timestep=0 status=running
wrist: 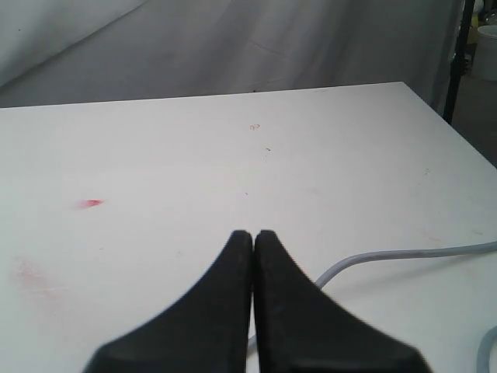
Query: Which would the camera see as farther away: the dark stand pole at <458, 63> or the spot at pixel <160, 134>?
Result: I think the dark stand pole at <458, 63>.
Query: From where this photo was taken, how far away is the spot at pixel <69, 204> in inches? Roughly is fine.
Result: The spot at pixel <69, 204> sits about 16 in away.
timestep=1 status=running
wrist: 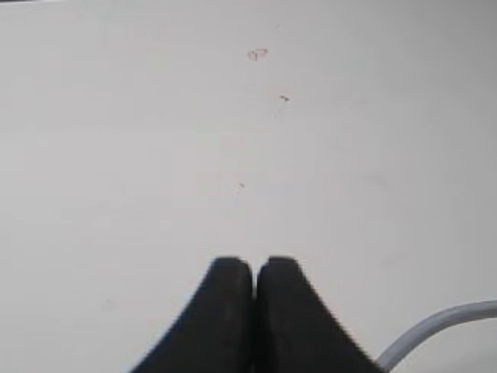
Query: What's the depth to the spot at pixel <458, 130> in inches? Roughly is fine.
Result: Its depth is about 18 in.
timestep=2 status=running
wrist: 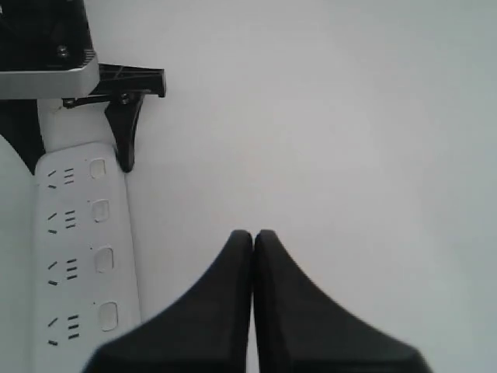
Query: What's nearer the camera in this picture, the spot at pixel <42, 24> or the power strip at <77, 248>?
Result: Looks like the spot at pixel <42, 24>.
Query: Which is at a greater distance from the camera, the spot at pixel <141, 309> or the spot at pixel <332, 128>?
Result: Looks like the spot at pixel <332, 128>.
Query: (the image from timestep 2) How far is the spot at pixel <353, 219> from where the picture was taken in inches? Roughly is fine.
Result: Estimated at 13 in.
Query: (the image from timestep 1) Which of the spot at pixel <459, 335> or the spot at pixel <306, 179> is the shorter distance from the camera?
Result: The spot at pixel <459, 335> sits closer.
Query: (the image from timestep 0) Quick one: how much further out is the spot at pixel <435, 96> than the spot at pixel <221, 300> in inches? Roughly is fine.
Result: The spot at pixel <435, 96> is farther by 38 in.
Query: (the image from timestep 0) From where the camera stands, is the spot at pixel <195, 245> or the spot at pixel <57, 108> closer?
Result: The spot at pixel <195, 245>, by the look of it.
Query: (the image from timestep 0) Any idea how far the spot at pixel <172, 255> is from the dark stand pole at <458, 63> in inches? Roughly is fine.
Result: ~36 in
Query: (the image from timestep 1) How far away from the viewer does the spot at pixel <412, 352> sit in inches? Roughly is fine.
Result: I'd estimate 13 in.
